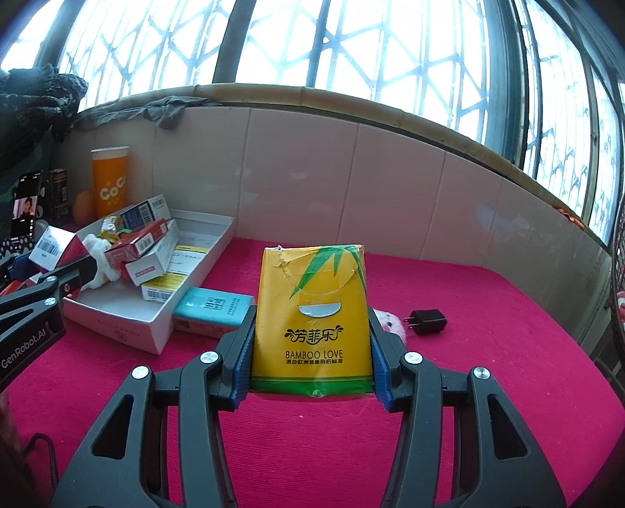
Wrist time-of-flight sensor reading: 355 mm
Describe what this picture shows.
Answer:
A gripper holds a yellow Bamboo Love pack over a bright pink surface, with a box of small cartons to the left and windows behind.
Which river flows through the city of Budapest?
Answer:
The Danube
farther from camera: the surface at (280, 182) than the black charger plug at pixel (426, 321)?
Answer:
Yes.
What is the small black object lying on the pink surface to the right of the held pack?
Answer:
A charger plug
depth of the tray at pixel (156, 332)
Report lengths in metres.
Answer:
0.167m.
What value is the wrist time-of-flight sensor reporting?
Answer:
The wrist time-of-flight sensor reports 355 mm.
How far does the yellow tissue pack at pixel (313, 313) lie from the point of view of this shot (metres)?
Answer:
0.097m.
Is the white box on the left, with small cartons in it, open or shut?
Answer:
Open
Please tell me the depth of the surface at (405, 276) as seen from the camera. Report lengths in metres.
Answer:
0.405m.
